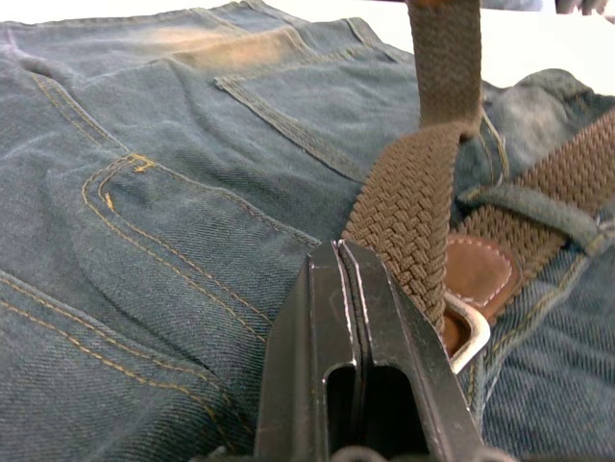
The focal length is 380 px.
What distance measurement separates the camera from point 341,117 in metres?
0.23

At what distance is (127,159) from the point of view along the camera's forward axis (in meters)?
0.18

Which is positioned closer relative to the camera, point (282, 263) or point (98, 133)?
point (282, 263)

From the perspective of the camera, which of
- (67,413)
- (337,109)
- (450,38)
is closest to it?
(67,413)

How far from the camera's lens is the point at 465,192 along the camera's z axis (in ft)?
0.53

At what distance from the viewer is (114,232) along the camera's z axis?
0.14m

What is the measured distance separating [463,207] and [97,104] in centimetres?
20.4

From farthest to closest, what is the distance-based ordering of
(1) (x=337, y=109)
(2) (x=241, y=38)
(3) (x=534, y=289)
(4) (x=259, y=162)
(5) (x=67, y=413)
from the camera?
(2) (x=241, y=38) > (1) (x=337, y=109) > (4) (x=259, y=162) > (3) (x=534, y=289) > (5) (x=67, y=413)

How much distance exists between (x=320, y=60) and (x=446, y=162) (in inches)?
8.44

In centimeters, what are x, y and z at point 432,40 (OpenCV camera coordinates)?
(5.1, -7.7, 15.3)

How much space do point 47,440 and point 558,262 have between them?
16.2cm

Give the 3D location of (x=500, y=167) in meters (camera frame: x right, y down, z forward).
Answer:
(0.088, -0.028, 0.171)

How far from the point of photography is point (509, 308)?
0.385ft

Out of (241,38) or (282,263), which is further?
(241,38)

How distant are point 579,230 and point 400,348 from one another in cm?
11.3

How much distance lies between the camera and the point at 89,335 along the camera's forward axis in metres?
0.11

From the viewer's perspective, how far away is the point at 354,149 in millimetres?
204

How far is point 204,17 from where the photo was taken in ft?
1.29

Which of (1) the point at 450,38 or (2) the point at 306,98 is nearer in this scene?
(1) the point at 450,38

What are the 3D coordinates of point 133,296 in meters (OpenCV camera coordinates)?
(-0.056, 0.021, 0.121)

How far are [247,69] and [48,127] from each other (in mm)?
141

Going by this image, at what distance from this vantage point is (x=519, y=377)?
0.346 feet

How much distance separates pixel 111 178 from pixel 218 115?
7.9cm
